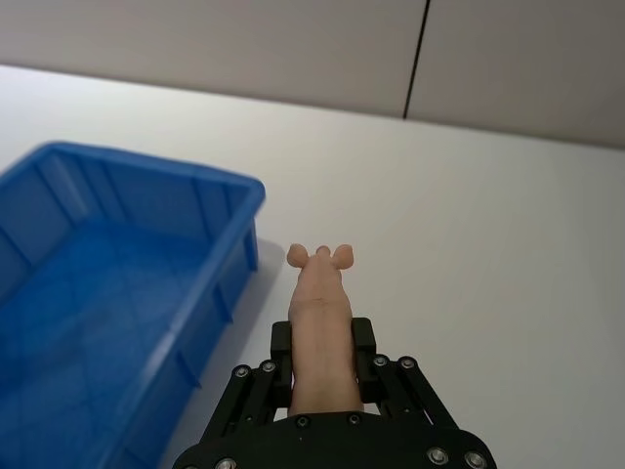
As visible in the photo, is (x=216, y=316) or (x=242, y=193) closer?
(x=216, y=316)

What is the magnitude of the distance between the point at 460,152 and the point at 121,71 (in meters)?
0.460

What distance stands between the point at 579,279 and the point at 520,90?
0.740 ft

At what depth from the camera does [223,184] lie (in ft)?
0.867

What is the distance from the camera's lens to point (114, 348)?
0.253 metres

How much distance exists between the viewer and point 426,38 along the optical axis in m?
0.404

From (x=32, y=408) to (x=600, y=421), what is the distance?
337mm

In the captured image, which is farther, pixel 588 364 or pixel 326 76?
pixel 326 76

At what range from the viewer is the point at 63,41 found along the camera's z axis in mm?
516

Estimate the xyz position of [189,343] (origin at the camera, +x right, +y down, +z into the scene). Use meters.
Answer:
(-0.067, 0.060, 0.213)

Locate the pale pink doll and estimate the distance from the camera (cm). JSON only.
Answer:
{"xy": [318, 284], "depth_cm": 17.0}

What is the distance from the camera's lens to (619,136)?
423 millimetres

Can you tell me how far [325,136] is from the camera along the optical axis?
0.437 meters

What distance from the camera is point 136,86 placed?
51.3 cm

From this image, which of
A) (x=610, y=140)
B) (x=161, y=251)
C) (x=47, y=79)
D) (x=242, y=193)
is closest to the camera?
(x=242, y=193)

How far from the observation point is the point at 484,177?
388 millimetres

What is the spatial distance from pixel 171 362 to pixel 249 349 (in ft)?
0.253

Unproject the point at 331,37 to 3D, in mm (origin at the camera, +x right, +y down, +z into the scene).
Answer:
(23, -221, 428)
